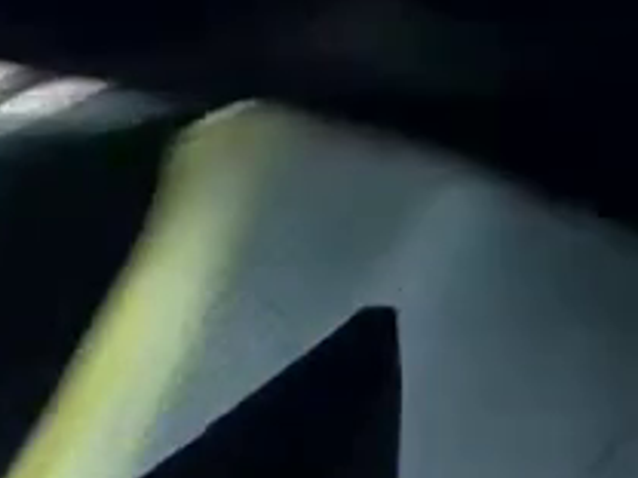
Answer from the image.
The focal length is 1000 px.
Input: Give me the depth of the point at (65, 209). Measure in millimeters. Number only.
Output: 199
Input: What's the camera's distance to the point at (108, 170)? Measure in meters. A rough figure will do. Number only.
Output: 0.20
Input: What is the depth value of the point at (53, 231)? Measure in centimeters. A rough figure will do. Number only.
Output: 20
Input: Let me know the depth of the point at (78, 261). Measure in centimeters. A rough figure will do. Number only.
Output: 20
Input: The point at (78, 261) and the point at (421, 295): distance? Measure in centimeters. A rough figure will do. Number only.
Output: 7
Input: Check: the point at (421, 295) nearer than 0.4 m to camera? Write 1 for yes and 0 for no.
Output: 1
